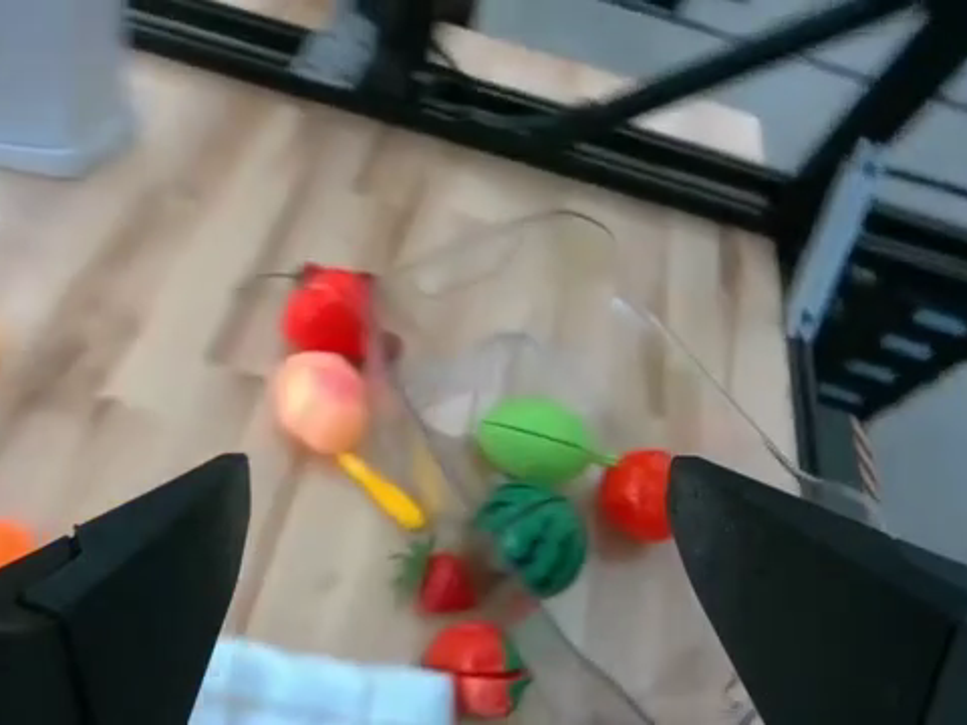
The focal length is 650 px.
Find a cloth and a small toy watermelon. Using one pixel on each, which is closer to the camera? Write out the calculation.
Cloth: pixel (268, 685), depth ≈ 29.7 cm
Small toy watermelon: pixel (528, 520), depth ≈ 33.6 cm
Compare the depths: 29.7 < 33.6
Closer: cloth
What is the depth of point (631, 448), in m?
0.437
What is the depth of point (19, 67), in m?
0.409
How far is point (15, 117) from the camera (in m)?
0.440
